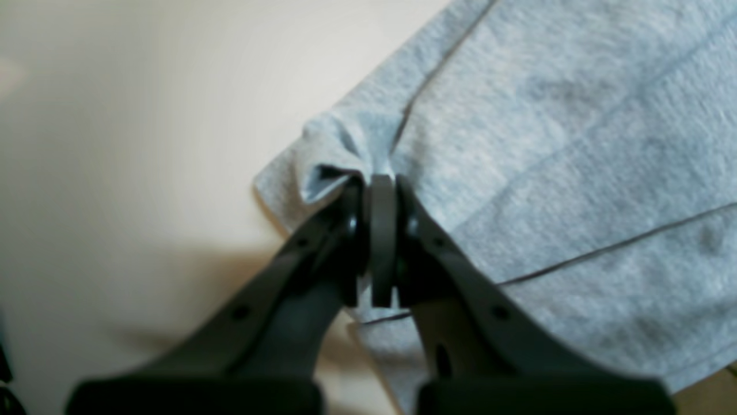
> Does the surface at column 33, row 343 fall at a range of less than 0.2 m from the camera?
No
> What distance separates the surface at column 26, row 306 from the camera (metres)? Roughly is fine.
0.31 m
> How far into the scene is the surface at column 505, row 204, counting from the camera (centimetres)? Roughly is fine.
16 cm
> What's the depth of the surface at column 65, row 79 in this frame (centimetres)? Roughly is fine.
21 cm
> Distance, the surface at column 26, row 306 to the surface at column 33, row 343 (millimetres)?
50 mm
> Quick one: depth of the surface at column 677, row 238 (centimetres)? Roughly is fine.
14 cm
